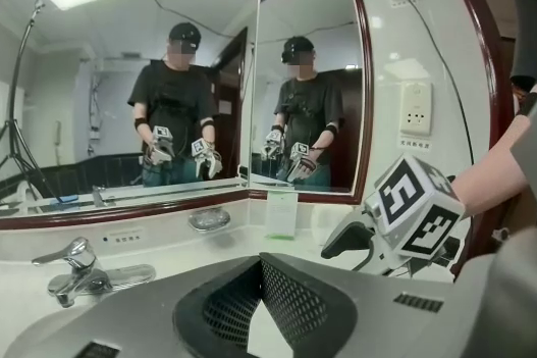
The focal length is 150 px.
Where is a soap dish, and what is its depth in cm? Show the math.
Pixel: (209, 219)
Edge pixels: (188, 224), (229, 216)
Size in pixels = √((229 - 188)² + (224 - 216)²) = 42 px
Actual size ≈ 10.9 cm
Distance = focal length × actual size / size in pixels = 150 × 10.9 / 42 = 38.9 cm
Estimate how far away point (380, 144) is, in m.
0.399
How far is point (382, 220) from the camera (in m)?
0.147
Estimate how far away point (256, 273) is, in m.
0.094
